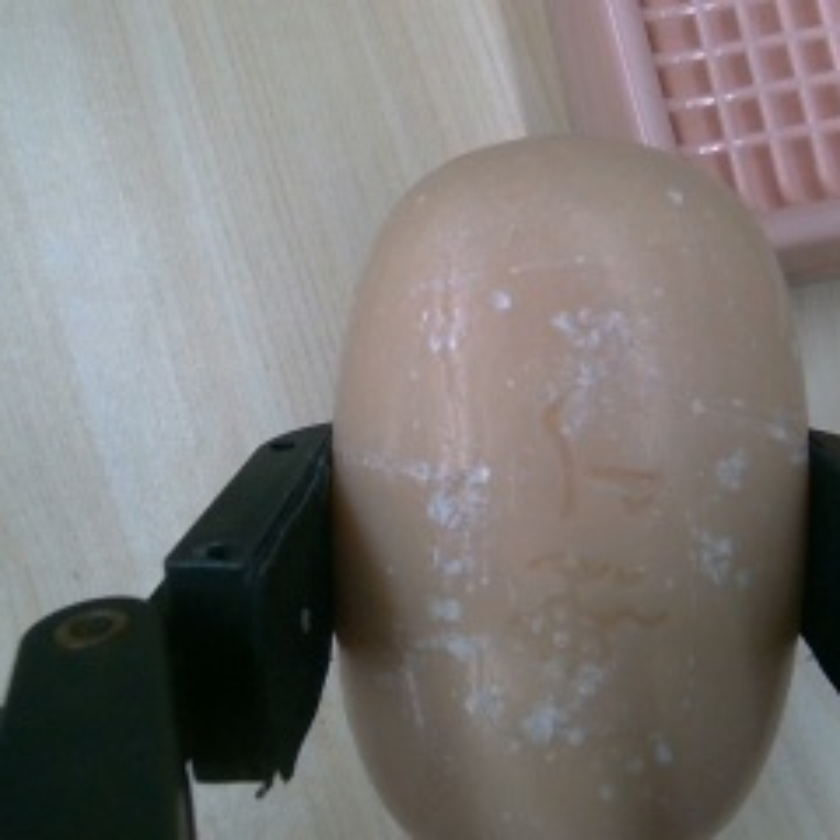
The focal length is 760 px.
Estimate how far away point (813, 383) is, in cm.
16.6
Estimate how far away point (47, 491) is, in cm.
15.5
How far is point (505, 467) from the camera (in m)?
0.070
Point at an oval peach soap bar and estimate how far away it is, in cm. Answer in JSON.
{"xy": [568, 400], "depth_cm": 6.9}
